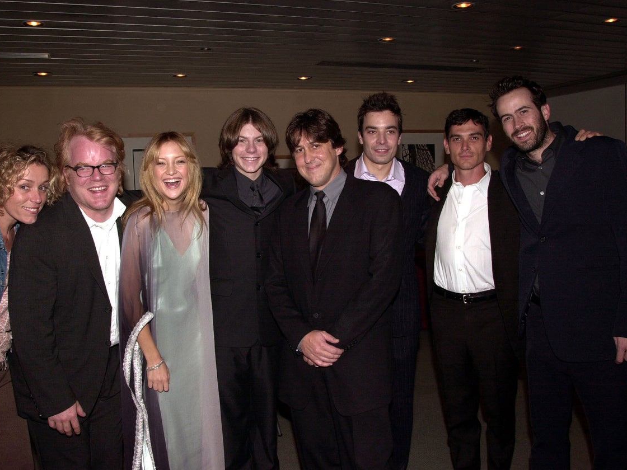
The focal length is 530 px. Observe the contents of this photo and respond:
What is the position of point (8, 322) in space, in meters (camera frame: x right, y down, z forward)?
(-1.43, 0.41, 2.44)

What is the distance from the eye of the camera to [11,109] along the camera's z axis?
790 cm

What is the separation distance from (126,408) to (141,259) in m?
0.68

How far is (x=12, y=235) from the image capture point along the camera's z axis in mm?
2551

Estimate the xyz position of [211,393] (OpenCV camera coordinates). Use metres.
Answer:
(-0.52, 0.80, 2.66)

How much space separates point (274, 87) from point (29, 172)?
6.83m

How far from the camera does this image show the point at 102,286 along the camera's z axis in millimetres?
2399

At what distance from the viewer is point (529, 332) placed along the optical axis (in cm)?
280

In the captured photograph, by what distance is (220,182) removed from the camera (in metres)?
2.88

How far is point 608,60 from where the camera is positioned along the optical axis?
7.77 m

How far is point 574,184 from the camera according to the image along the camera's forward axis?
262 cm

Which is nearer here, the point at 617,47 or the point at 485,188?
the point at 485,188

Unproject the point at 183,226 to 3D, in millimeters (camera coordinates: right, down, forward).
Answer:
(-644, -40, 2615)

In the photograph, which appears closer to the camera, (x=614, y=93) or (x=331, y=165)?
(x=331, y=165)

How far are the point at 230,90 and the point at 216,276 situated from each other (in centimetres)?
668

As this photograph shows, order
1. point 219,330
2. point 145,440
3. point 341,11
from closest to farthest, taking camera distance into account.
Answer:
point 145,440 → point 219,330 → point 341,11

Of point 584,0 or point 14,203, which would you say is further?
point 584,0

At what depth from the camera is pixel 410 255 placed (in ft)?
10.1

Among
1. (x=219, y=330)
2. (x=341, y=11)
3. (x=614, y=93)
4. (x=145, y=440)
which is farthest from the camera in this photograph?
(x=614, y=93)

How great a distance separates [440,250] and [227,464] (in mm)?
1683

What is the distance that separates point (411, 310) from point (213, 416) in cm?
122

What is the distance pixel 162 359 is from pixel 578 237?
6.87ft

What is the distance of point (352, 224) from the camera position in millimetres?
2508
